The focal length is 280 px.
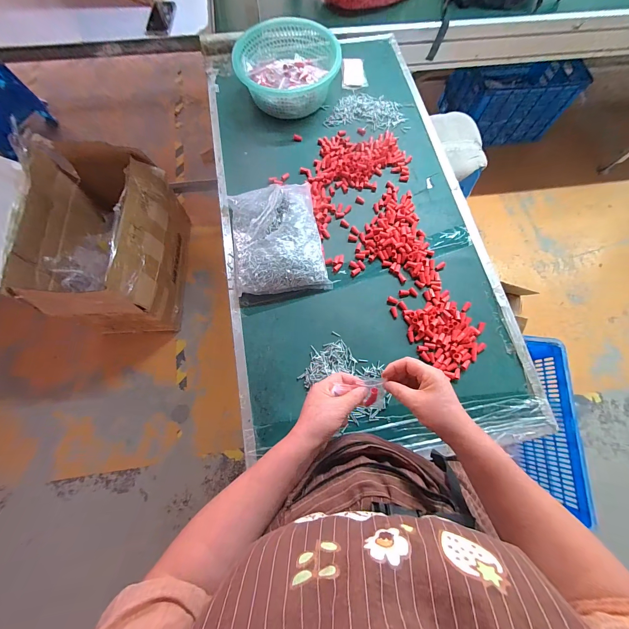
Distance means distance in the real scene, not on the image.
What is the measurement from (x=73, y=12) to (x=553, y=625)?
190.5 cm

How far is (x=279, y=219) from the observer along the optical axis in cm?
62.1

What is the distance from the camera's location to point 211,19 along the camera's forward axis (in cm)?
94.1

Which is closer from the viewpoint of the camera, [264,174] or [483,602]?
[483,602]

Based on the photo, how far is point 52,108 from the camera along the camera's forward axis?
1680 mm

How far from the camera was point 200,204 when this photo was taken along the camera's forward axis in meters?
1.63

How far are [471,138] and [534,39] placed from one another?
372mm

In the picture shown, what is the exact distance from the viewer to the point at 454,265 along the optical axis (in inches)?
26.07

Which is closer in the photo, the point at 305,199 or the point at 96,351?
the point at 305,199

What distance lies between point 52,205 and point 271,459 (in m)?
1.41

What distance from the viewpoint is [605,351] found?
140.0cm

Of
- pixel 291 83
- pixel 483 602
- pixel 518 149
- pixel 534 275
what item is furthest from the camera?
pixel 518 149

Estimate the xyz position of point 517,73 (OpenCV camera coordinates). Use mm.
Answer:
(1140, -1351, 1593)

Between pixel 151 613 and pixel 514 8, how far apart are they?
169.4 centimetres

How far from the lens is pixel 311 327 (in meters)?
0.61

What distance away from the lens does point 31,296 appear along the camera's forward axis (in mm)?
982

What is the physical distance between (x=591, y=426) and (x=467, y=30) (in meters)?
1.73

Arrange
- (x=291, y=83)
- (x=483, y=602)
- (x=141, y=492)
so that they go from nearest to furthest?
1. (x=483, y=602)
2. (x=291, y=83)
3. (x=141, y=492)

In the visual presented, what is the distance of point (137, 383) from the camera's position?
1.33 m

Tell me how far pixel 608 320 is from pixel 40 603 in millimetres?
2718

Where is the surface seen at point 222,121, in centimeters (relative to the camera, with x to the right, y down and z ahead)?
(-25.8, -54.3, 79.8)

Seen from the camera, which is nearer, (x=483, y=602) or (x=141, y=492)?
(x=483, y=602)

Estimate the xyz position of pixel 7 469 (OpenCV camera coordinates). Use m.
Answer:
(-1.370, 0.694, 1.270)
